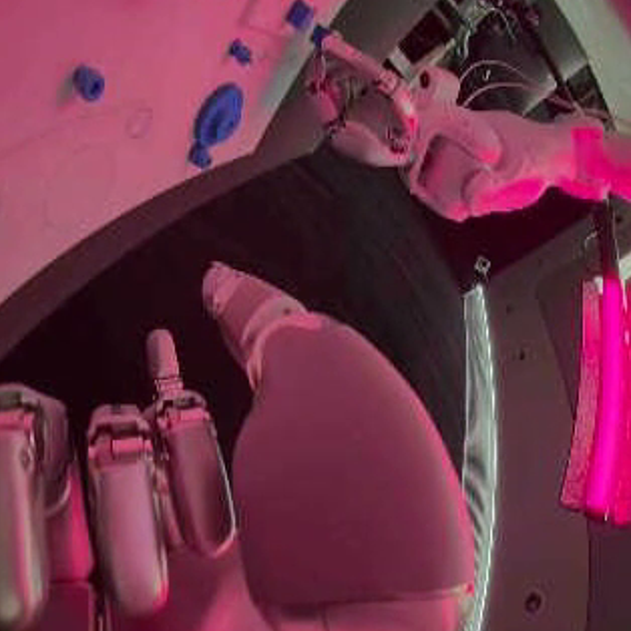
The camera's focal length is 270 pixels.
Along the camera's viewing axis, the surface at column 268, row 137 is 43.9 cm out.
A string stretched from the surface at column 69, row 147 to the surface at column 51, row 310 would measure 17.8 cm.
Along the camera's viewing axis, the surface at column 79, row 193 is 15.1 cm out.
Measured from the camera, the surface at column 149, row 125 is 17.9 cm away.
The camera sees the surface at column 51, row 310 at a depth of 20.2 cm.
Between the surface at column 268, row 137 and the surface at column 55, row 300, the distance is 38.4 cm.
